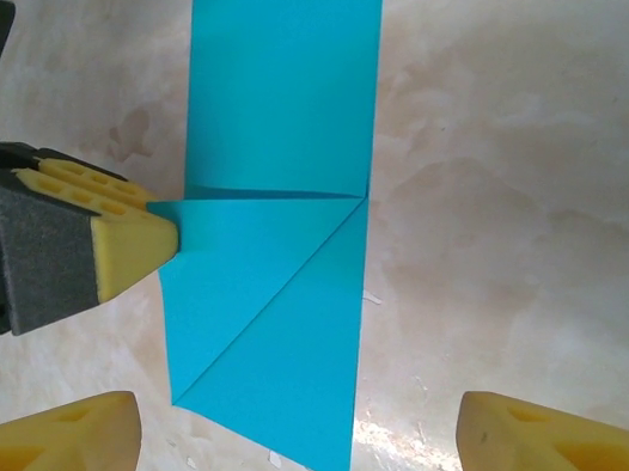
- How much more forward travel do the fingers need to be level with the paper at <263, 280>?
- 9.2 centimeters
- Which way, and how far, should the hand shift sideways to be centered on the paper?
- left 1.3 centimeters
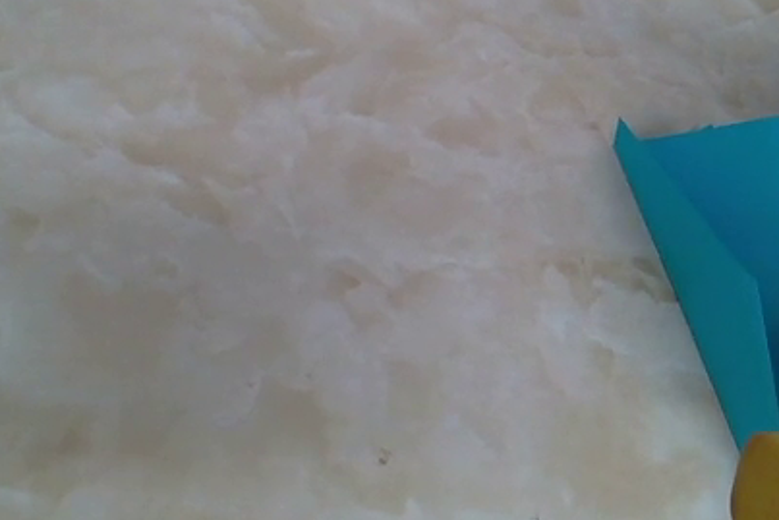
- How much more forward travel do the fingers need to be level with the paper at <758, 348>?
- 15.1 centimeters
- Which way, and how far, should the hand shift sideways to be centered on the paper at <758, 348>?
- right 14.4 centimeters
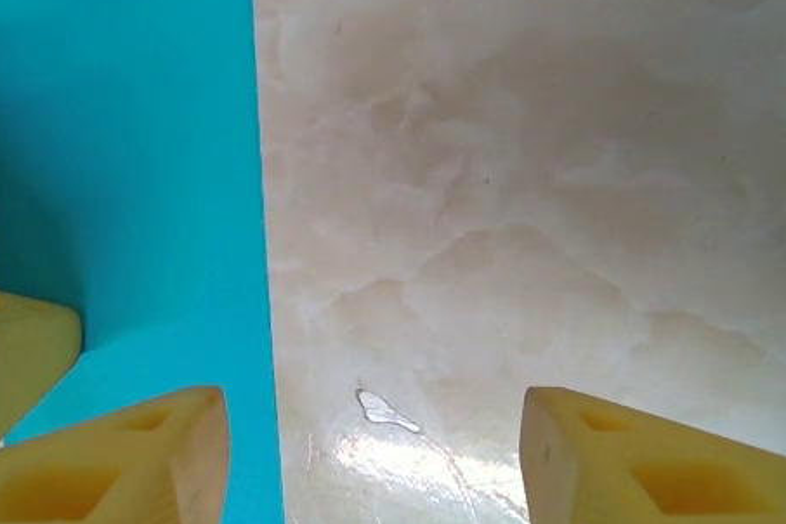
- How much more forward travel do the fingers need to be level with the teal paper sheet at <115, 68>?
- 11.1 centimeters
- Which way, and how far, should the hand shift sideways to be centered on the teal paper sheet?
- left 7.0 centimeters
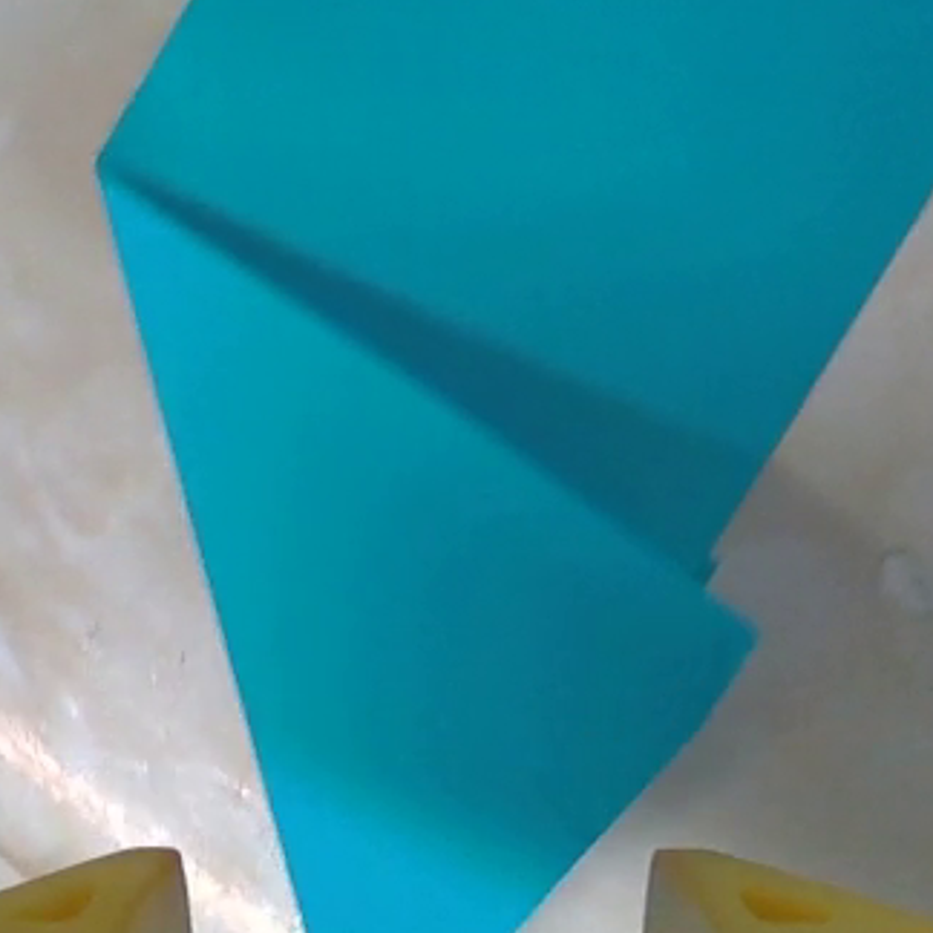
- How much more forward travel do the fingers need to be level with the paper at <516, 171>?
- 8.2 centimeters
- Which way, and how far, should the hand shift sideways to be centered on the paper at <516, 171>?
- right 1.3 centimeters
